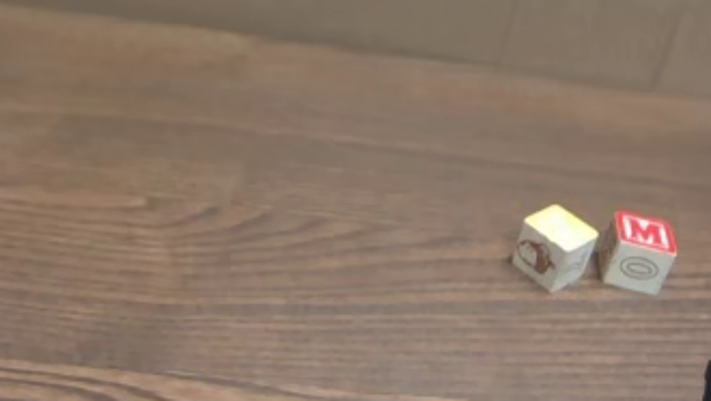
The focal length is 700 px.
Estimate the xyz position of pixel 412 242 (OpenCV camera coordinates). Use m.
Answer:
(0.032, 0.023, 0.399)

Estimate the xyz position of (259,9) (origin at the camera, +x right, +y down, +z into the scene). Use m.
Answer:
(-0.085, -0.169, 0.606)

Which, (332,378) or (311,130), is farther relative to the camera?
(311,130)

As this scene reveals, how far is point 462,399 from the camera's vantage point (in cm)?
31.5

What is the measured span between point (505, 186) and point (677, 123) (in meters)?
0.213

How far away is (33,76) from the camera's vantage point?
484mm

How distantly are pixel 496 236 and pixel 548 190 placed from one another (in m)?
0.071

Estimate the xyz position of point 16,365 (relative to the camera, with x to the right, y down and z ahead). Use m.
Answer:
(-0.140, 0.068, 0.291)

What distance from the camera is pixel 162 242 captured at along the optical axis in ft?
1.197

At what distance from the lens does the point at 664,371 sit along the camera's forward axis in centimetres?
34.8

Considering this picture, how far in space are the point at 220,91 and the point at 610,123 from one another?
30.8cm

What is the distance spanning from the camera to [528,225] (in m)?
0.379

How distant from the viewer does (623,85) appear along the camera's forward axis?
0.634 metres

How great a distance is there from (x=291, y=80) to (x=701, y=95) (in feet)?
1.250

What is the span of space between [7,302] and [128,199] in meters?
0.092

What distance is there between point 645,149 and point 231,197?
1.044ft

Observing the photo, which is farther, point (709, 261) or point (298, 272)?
point (709, 261)

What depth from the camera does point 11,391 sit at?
281 mm

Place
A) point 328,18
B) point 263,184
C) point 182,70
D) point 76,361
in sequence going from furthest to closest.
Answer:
point 328,18
point 182,70
point 263,184
point 76,361

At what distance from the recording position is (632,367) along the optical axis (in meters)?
0.347

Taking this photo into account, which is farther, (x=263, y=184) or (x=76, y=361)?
(x=263, y=184)

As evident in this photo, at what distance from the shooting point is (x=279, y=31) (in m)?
0.617

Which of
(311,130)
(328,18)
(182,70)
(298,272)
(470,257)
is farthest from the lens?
(328,18)
